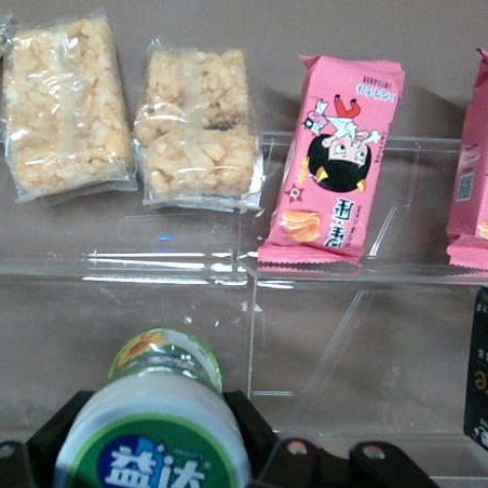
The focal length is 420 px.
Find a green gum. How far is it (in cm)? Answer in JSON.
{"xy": [157, 444], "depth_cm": 10.4}
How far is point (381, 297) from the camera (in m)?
0.284
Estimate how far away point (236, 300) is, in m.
0.280
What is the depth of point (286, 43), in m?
0.278
